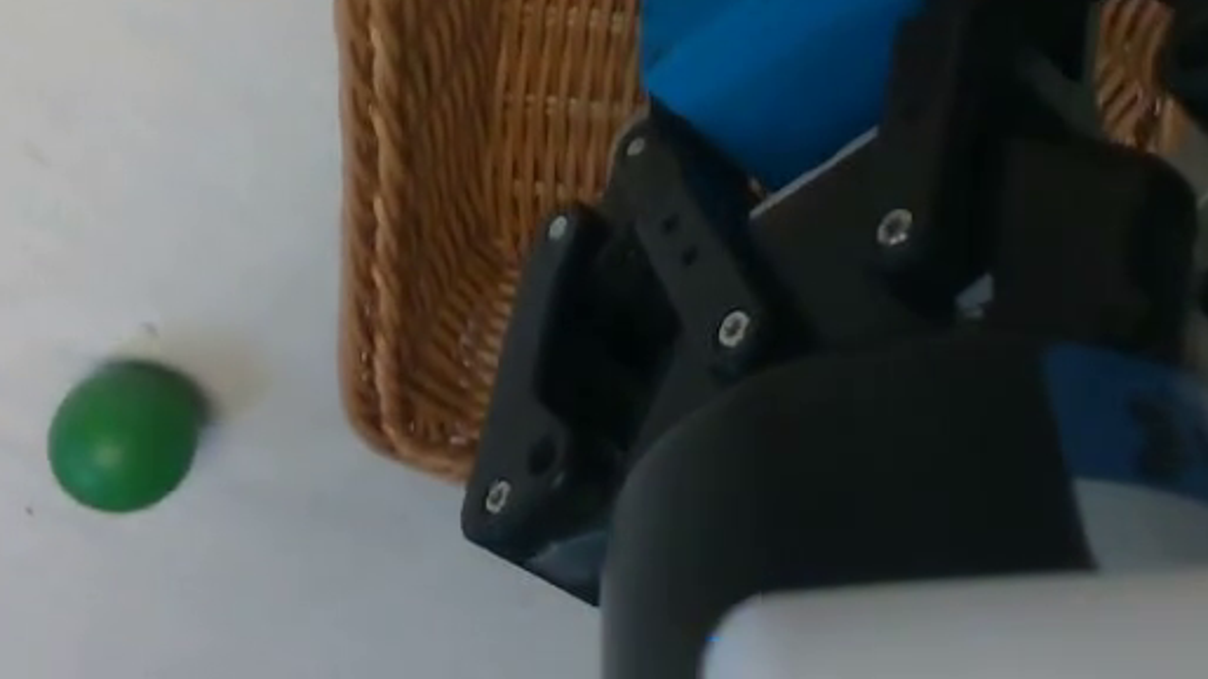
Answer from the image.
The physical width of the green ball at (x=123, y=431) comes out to four centimetres.
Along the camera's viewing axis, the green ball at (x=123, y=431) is forty-three centimetres out.
